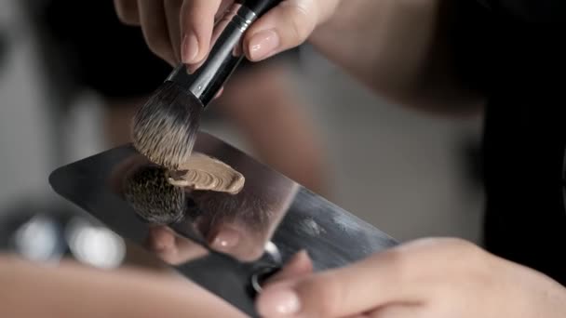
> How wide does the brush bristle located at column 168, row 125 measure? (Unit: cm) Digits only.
2.3
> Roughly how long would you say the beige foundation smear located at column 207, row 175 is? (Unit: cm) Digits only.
2.9
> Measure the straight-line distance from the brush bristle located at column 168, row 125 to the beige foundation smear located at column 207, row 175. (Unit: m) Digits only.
0.029
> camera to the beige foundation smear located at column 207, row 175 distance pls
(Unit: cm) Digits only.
42.3
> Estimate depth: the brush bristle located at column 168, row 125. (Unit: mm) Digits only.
403
